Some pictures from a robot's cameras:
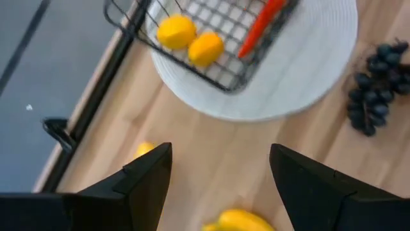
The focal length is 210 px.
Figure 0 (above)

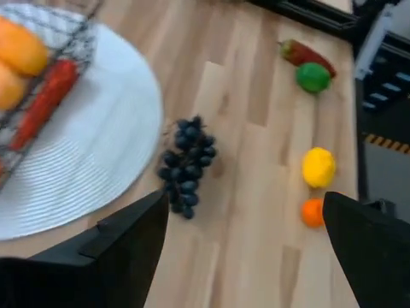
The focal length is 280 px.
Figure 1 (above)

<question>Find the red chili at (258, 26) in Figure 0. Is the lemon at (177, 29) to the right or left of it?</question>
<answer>Left</answer>
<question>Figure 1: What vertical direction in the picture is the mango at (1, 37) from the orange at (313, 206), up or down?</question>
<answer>Up</answer>
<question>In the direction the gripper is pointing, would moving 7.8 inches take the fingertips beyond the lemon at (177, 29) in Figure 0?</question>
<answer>Nope</answer>
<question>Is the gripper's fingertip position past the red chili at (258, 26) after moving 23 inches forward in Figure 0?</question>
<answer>Yep</answer>
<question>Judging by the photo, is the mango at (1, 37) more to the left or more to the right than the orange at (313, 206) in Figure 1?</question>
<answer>Left</answer>
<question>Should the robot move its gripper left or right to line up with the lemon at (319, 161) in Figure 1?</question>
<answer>Right</answer>
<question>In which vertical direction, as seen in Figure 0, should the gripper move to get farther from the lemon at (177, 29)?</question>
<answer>Down</answer>
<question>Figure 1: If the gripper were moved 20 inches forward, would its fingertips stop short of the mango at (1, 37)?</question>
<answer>Nope</answer>
